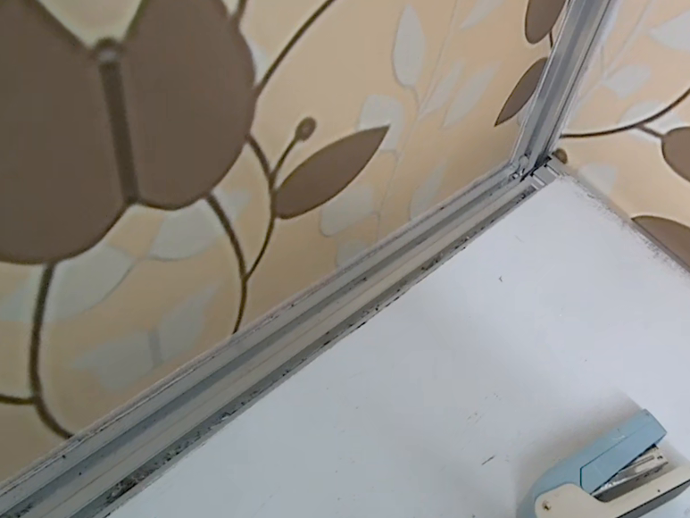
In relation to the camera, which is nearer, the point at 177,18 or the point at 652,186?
the point at 177,18

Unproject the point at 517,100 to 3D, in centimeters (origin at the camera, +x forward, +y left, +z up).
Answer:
(64.4, -18.9, 16.3)

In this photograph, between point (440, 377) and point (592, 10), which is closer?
point (440, 377)

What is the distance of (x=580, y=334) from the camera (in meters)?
0.52

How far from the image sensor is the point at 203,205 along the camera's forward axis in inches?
16.33

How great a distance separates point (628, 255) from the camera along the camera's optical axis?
0.60m

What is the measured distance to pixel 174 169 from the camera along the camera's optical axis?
0.38 metres

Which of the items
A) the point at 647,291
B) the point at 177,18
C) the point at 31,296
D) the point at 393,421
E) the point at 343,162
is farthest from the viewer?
the point at 647,291

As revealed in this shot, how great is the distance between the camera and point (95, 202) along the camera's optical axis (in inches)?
14.11

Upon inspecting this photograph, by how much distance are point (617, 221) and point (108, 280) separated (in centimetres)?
48.9

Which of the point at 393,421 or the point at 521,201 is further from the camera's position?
the point at 521,201

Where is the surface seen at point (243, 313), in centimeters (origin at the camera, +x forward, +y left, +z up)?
(52.3, 7.2, -4.3)

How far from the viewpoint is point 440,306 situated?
0.52 metres

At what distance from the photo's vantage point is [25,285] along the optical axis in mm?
363

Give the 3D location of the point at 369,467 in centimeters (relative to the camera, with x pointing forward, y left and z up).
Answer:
(42.4, -2.0, -13.7)

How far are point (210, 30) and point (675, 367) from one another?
45.4cm

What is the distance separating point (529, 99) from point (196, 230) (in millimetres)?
414

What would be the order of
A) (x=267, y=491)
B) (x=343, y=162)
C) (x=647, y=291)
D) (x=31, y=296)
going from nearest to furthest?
(x=31, y=296) → (x=267, y=491) → (x=343, y=162) → (x=647, y=291)

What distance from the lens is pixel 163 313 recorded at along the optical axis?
454 mm

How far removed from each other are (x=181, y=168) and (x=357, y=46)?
0.429ft

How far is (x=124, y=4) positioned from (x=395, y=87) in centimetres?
21.3

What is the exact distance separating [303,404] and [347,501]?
7.5 centimetres

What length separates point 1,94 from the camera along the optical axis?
296 millimetres
